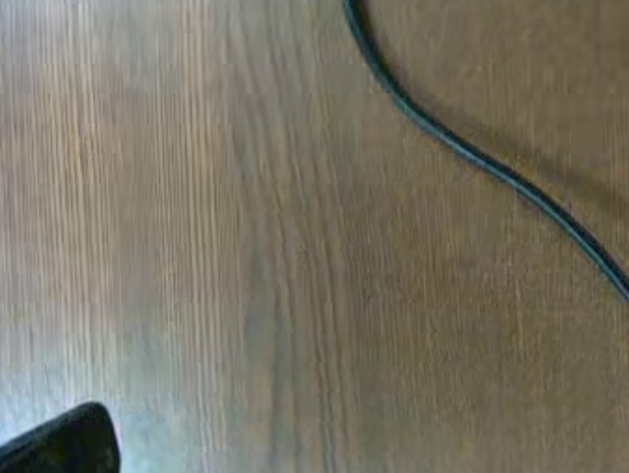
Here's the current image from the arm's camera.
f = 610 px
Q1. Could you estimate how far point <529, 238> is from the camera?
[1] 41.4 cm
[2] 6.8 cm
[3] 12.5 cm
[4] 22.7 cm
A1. [4]

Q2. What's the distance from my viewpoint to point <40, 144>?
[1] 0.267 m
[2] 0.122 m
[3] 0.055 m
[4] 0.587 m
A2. [1]

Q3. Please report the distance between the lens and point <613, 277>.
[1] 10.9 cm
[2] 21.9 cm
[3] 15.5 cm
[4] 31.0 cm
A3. [2]

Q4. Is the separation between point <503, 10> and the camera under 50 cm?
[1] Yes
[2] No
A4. [1]

